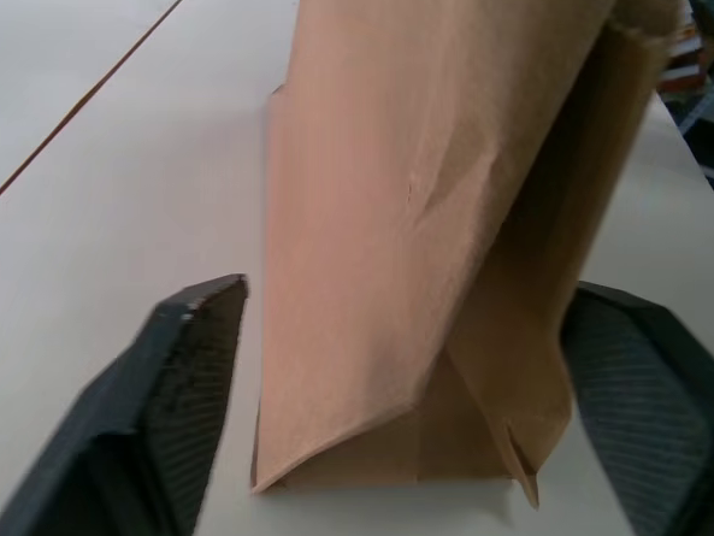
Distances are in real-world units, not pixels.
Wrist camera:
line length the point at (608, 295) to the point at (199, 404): 69 millimeters
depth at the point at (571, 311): 86 millimeters
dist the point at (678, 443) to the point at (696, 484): 5 millimeters
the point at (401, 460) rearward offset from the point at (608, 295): 69 millimeters
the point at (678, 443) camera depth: 64 millimeters
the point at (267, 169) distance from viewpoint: 235 millimeters
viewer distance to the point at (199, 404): 72 millimeters
